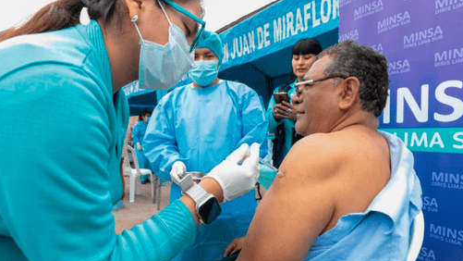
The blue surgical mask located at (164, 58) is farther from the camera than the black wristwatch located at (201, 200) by 0.092 metres.
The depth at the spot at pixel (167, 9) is 0.617 metres.
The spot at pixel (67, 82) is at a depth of 0.424 metres.
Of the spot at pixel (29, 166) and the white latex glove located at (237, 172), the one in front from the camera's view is the spot at pixel (29, 166).
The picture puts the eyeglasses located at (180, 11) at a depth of 0.621 metres.
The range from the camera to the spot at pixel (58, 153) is 0.404 metres.
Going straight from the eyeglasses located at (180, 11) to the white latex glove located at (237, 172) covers 0.282 metres.
